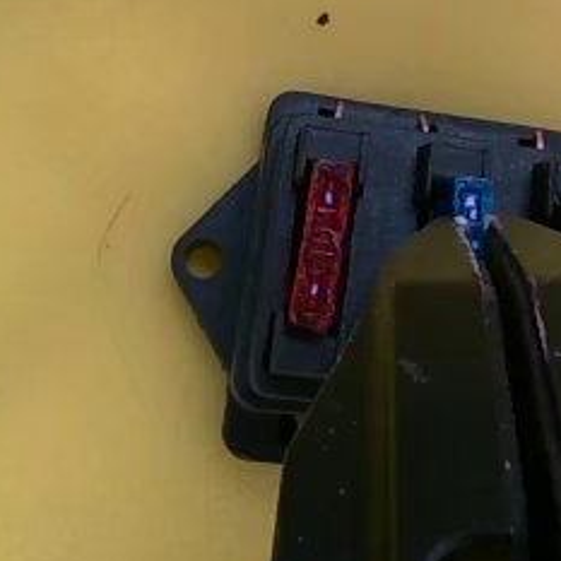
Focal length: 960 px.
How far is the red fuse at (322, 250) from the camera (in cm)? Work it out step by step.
Actual size: about 2.1 cm
Edge pixels: (310, 330), (336, 161)
Size in the image = sqrt((336 - 310)^2 + (330 - 161)^2) = 171 px
Distance from the camera = focal length * actual size / size in the image = 960 * 2.1 / 171 = 11.8 cm
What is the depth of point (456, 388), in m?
0.067
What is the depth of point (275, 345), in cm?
11.2
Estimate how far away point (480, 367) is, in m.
0.069
